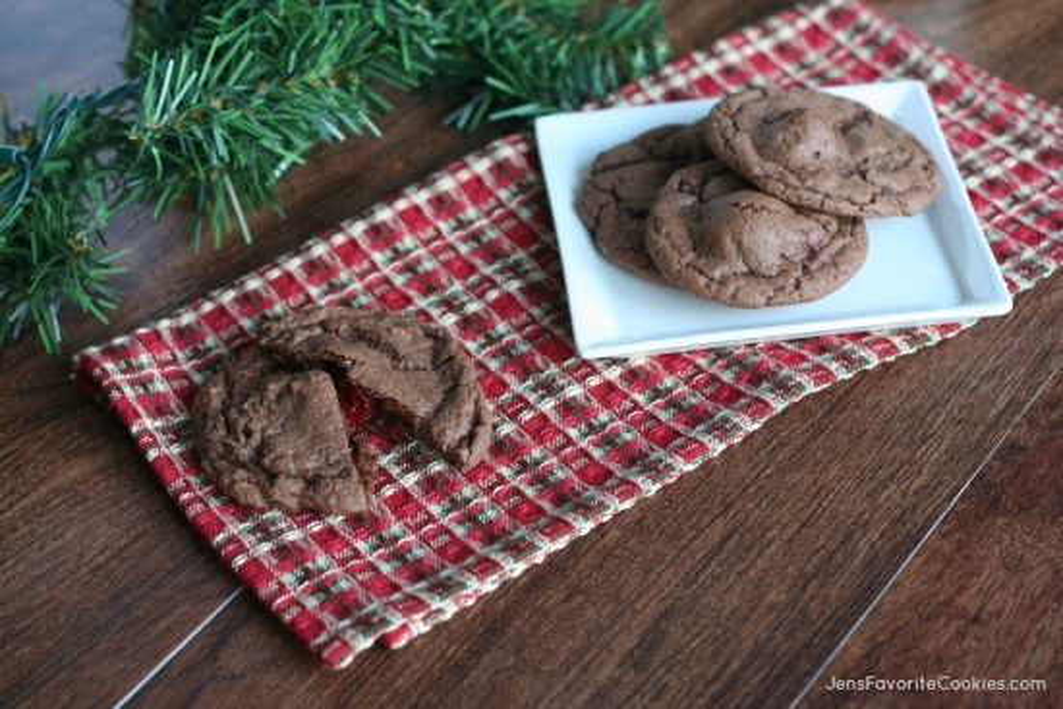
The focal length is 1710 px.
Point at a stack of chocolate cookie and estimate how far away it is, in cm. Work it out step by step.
Pixel: (756, 198)
Edge pixels: (586, 221), (934, 167)
Apparent size = √((934 − 586)² + (221 − 167)²) = 352 px
Real size ≈ 11.1 cm
Depth = focal length × real size / apparent size = 1710 × 11.1 / 352 = 53.9 cm
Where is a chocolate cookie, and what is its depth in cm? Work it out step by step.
Pixel: (824, 153)
Edge pixels: (708, 118), (940, 188)
Apparent size = √((940 − 708)² + (188 − 118)²) = 242 px
Real size ≈ 7.7 cm
Depth = focal length × real size / apparent size = 1710 × 7.7 / 242 = 54.4 cm
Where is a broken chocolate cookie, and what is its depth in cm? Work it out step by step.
Pixel: (395, 371)
Edge pixels: (290, 315), (489, 424)
Apparent size = √((489 − 290)² + (424 − 315)²) = 227 px
Real size ≈ 6.8 cm
Depth = focal length × real size / apparent size = 1710 × 6.8 / 227 = 51.2 cm
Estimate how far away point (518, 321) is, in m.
0.55
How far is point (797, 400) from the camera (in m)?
0.52
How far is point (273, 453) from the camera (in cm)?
49.3
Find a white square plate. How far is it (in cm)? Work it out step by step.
Pixel: (687, 321)
Edge pixels: (559, 240), (992, 255)
Apparent size = √((992 − 559)² + (255 − 240)²) = 433 px
Real size ≈ 13.8 cm
Depth = focal length × real size / apparent size = 1710 × 13.8 / 433 = 54.5 cm
